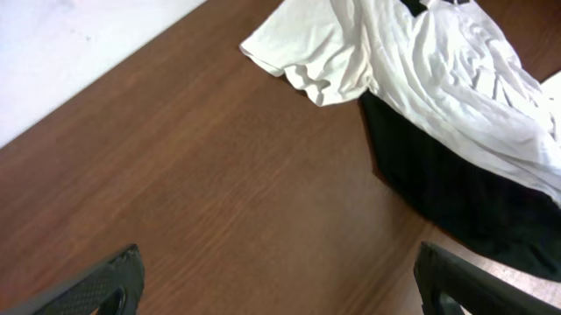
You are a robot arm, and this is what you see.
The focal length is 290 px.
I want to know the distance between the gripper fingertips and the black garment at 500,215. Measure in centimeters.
33.8
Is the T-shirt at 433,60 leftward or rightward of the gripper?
right
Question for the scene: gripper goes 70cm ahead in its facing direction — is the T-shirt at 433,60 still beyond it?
no
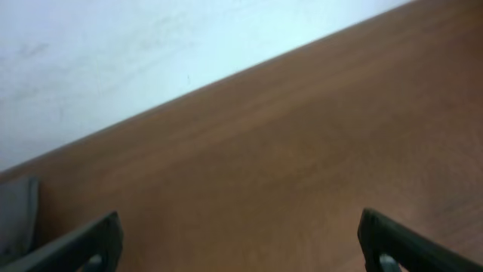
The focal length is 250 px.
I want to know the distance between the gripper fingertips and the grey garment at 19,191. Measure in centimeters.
41.7
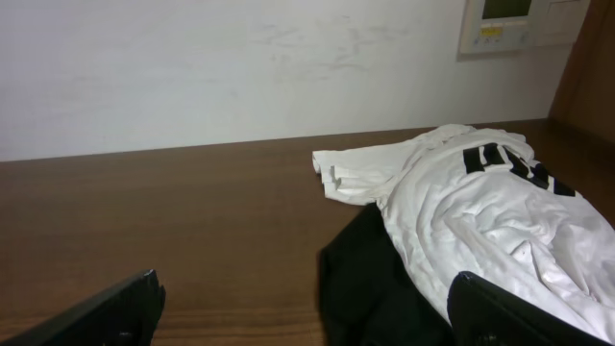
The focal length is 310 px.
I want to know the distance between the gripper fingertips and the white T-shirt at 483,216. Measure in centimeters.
30.5
